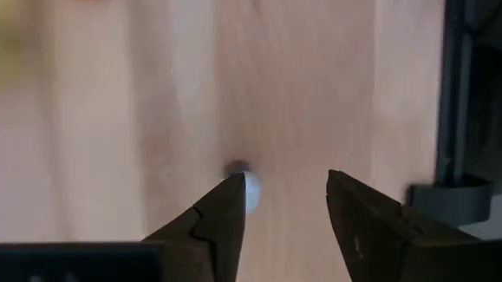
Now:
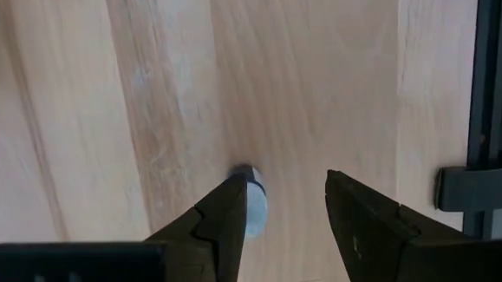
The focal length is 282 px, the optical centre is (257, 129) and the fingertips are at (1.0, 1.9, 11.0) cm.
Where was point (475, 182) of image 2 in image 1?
[441, 199]
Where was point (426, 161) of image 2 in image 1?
[398, 176]
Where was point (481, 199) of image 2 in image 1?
[446, 215]
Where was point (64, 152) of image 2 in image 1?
[75, 151]
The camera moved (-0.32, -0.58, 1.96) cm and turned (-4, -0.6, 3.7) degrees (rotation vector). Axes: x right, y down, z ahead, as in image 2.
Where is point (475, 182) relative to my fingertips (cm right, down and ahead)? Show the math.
Same point in image 1: (441, 199)
Lens distortion: small
With the camera's turn undone = (441, 199) rotated by (4, 0.6, -3.7) degrees = (446, 167)
Shift in x = 446 - 475 = -29 px
Pixels from centre = 446 - 257 = 189 px
Depth = (focal length * move right - pixels from centre * move ahead) / shift = (282 * (-0.32) - 189 * 1.96) / (-29) = (-90.24 - 370.44) / (-29) = -460.68 / (-29) = 15.9 cm
Right of the camera ≈ 12.5 cm
Down from the camera ≈ 3.0 cm
Offset = (right, down, depth) - fingertips = (12.5, 3.0, 15.9) - (1.0, 1.9, 11.0) = (11.5, 1.1, 4.9) cm
Between the fingers? no
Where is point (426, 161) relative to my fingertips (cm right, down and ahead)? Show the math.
Same point in image 1: (398, 176)
Lens distortion: small
With the camera's turn undone = (398, 176) rotated by (4, 0.6, -3.7) degrees = (403, 147)
Shift in x = 403 - 426 = -23 px
Pixels from centre = 403 - 257 = 146 px
Depth = (focal length * move right - pixels from centre * move ahead) / shift = (282 * (-0.32) - 146 * 1.96) / (-23) = (-90.24 - 286.16) / (-23) = -376.4 / (-23) = 16.4 cm
Right of the camera = (x - centre x) * depth / focal length = (426 - 257) * 16.4 / 282 = 9.8 cm
Down from the camera = (y - centre y) * depth / focal length = (161 - 129) * 16.4 / 282 = 1.9 cm
Offset = (right, down, depth) - fingertips = (9.8, 1.9, 16.4) - (1.0, 1.9, 11.0) = (8.8, 0.0, 5.4) cm
Between the fingers? no
